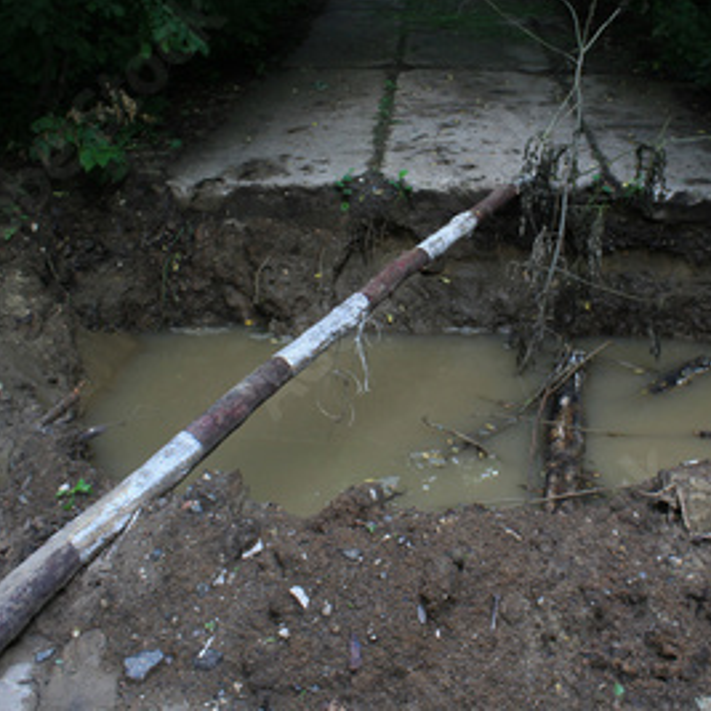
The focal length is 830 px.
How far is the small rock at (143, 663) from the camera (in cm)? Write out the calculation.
Opposite edges: (123, 673), (164, 656)
True size ≈ 13.6 cm
Apparent size = √((164 - 123)² + (673 - 656)²) = 44 px
Distance = focal length · true size / apparent size = 830 · 13.6 / 44 = 256.5 cm
